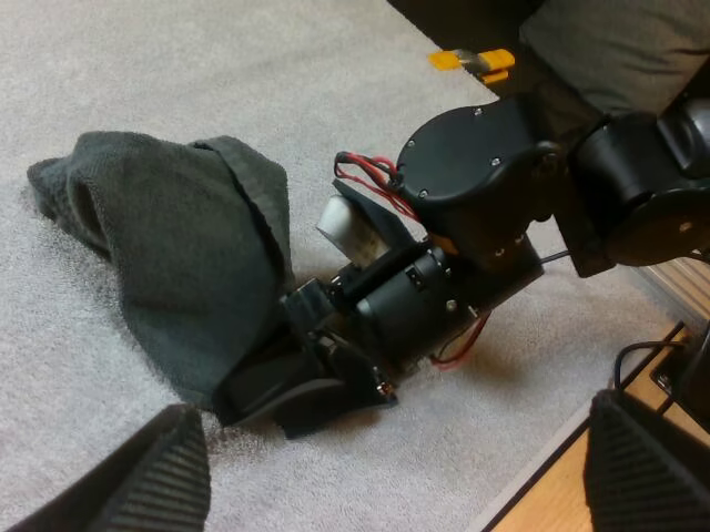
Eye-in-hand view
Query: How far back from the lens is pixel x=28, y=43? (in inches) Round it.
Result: 23 in.
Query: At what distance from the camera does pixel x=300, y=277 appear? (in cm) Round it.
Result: 50 cm.
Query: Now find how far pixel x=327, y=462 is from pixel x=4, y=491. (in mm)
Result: 177 mm.
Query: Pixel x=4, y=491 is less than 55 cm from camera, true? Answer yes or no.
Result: Yes.
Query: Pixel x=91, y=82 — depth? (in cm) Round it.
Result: 57 cm.
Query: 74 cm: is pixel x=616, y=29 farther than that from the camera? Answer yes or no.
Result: Yes.
